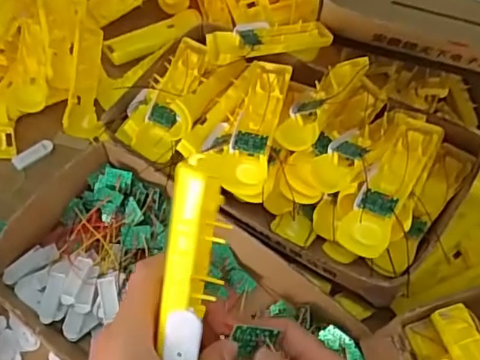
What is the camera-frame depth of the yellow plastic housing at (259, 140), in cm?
60.0
